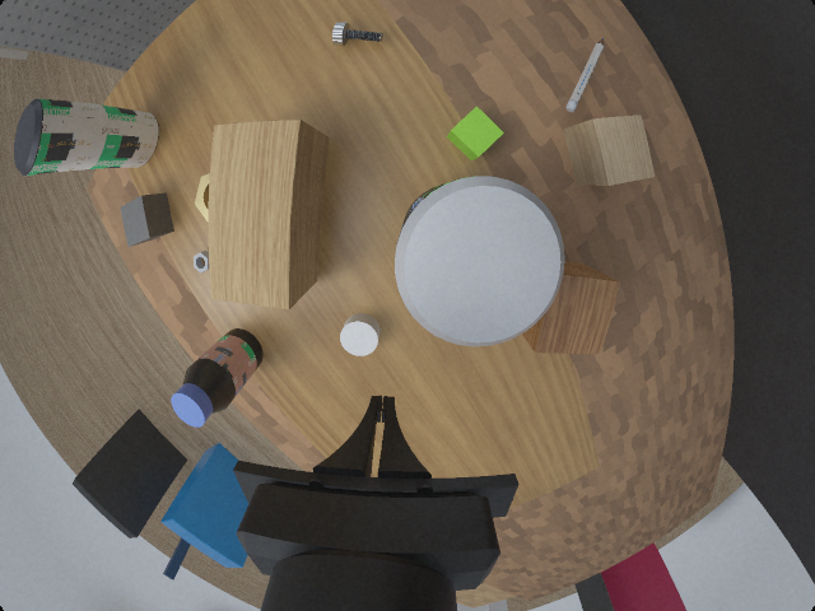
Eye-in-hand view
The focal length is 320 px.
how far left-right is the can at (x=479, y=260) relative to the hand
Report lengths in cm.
right 4.0 centimeters
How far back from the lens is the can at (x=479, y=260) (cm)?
12.2 centimeters
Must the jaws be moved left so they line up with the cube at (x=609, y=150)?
no
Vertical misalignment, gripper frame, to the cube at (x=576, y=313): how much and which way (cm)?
up 2.6 centimeters
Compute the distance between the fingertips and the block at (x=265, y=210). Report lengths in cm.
12.1 centimeters
